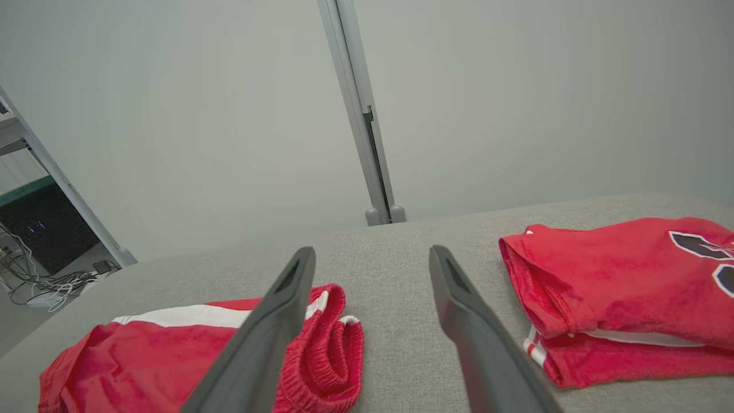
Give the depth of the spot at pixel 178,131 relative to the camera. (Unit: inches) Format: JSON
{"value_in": 30.5}
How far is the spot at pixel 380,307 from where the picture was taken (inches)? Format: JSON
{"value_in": 11.5}
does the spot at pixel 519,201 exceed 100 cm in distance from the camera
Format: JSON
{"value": false}
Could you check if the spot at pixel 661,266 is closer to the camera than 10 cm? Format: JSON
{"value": false}
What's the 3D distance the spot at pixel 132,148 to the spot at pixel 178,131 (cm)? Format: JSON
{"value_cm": 18.2}
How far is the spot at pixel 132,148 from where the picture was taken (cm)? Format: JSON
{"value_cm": 82.4}
